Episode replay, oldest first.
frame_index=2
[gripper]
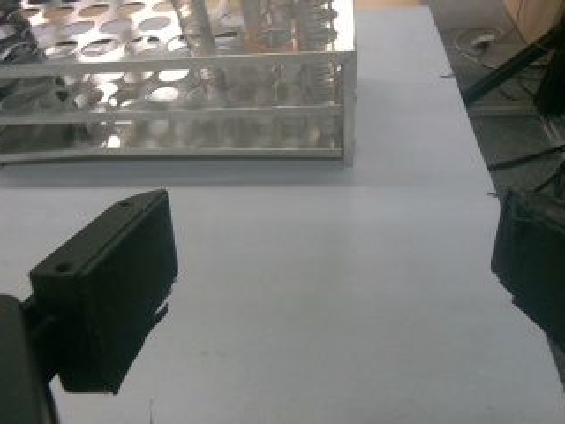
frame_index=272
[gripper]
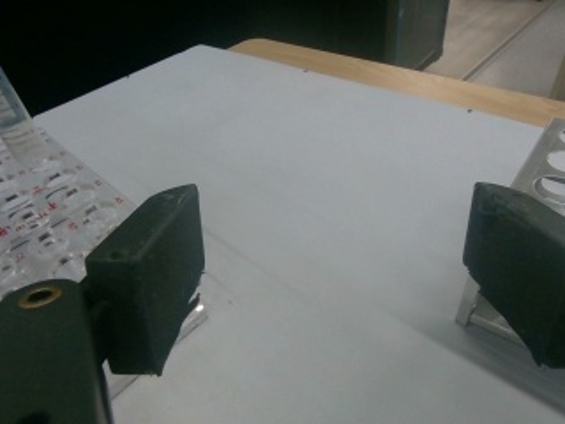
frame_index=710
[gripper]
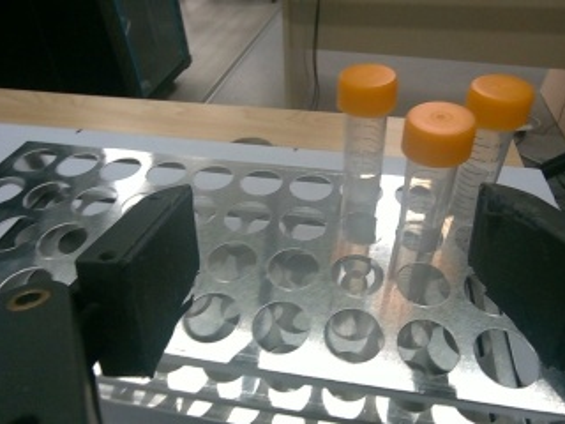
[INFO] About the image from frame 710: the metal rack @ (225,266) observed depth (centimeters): 14.5
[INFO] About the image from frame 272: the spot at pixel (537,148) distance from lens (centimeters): 18.2
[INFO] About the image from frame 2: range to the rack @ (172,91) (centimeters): 21.3
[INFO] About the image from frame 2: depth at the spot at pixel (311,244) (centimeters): 19.7
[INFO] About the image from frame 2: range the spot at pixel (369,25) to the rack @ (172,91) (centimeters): 23.0
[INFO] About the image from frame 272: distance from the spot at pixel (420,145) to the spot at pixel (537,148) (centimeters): 14.3
